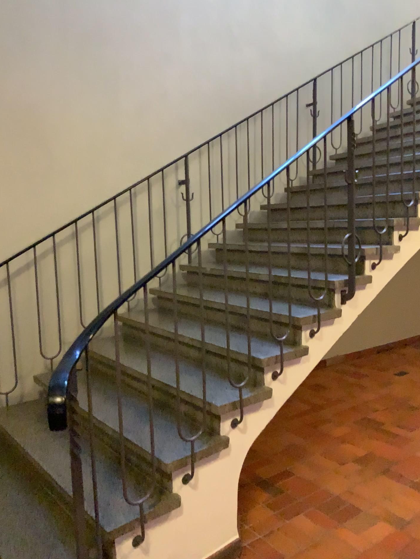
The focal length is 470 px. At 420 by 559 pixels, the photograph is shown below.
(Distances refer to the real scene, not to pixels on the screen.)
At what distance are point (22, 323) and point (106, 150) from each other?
1.45 m

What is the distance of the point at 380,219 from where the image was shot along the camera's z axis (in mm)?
3056

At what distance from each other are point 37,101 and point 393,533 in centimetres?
347

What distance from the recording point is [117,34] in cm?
363

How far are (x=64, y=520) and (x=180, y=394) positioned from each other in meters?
0.76

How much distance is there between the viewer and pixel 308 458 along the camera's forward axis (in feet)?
10.8

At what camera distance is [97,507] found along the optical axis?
78.4 inches

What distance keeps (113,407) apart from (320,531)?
128cm

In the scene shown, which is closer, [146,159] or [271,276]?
[271,276]

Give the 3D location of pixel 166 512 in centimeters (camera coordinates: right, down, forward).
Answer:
(-19, 101, 207)

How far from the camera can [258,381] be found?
2.43 meters

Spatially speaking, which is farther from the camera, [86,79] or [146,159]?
[146,159]

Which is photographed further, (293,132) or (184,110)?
(293,132)

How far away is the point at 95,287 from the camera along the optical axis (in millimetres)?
3711

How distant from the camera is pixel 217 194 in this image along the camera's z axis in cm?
433

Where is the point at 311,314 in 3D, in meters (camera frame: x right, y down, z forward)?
(0.55, 0.19, 2.60)

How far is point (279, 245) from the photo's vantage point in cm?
320

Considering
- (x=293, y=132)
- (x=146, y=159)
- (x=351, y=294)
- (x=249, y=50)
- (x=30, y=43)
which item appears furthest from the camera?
(x=293, y=132)

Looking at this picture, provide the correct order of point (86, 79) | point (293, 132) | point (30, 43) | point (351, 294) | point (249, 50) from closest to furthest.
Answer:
point (351, 294) < point (30, 43) < point (86, 79) < point (249, 50) < point (293, 132)

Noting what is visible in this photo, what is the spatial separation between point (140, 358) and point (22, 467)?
880 millimetres

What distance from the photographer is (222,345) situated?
2832 mm

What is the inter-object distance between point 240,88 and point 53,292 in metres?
2.53

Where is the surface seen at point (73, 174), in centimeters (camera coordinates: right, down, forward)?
(-101, -78, 351)
